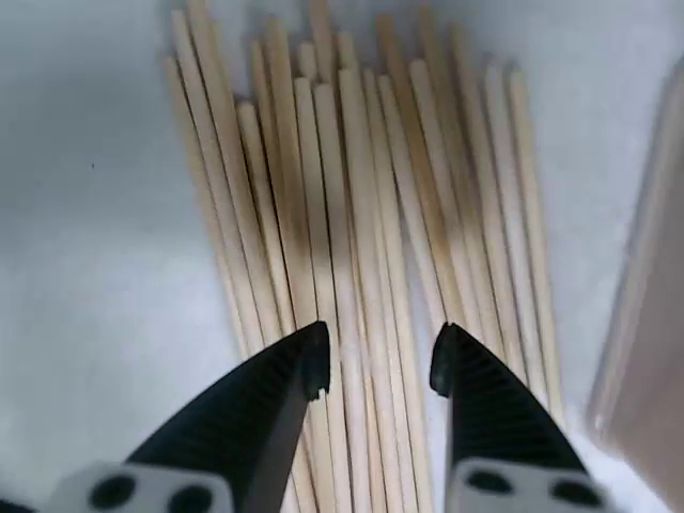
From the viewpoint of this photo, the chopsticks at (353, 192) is 15.5 cm away.
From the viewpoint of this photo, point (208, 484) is 7.5 cm away.
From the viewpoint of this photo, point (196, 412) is 9.5 cm away.
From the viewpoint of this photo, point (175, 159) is 14.7 cm away.
